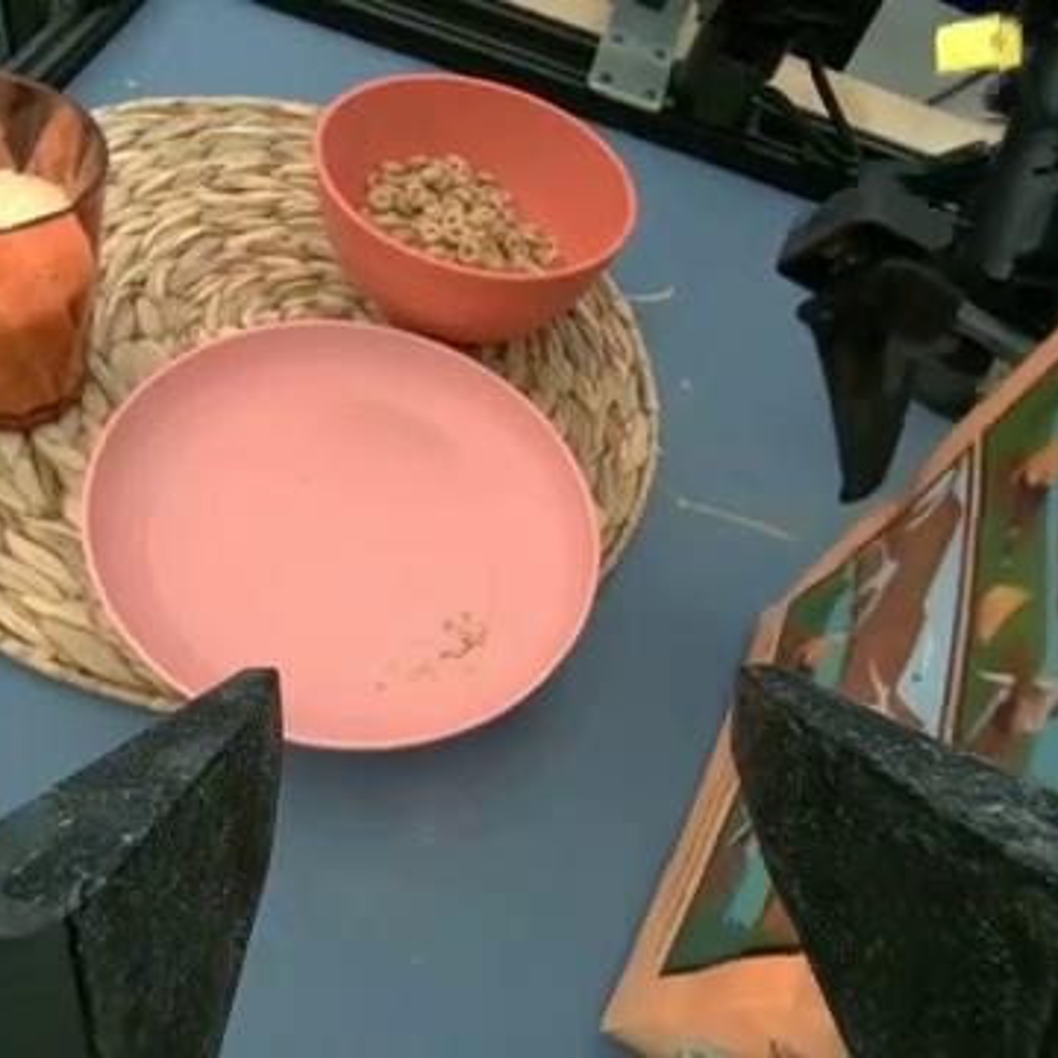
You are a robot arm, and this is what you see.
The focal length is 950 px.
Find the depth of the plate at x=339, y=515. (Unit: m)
around 0.401 meters
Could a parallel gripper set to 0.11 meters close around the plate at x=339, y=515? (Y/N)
N
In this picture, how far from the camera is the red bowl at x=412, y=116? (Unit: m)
around 0.470 meters
